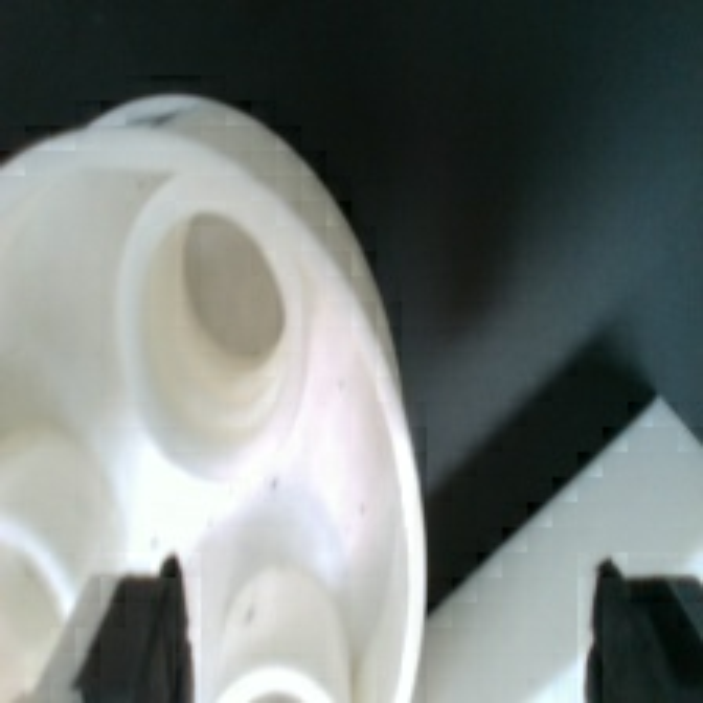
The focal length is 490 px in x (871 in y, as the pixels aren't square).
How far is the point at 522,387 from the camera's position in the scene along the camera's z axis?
121 mm

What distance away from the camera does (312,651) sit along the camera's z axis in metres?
0.109

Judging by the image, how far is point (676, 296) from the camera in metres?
0.117

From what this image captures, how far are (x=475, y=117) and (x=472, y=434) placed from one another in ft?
0.142

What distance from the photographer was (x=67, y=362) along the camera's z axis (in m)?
0.106

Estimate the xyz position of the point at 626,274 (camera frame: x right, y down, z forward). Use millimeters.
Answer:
(63, -9, 116)

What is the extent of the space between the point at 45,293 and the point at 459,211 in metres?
0.088

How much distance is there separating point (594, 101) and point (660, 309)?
34 mm

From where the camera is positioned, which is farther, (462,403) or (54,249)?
(462,403)

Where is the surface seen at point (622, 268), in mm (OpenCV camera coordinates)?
(62, -10, 115)

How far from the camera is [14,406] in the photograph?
0.345 feet

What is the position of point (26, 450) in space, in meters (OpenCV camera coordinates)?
(-0.069, 0.012, 0.104)

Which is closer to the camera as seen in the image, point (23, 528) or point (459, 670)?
point (23, 528)

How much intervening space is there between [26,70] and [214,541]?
0.227ft

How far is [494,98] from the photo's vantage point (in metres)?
0.107

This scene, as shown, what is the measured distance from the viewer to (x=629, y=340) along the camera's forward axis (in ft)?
0.391

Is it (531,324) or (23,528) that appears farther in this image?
(531,324)

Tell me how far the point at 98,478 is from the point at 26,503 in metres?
0.016

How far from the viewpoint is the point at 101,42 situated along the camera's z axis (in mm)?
103

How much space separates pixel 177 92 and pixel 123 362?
0.118 feet

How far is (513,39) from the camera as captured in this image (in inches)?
4.13
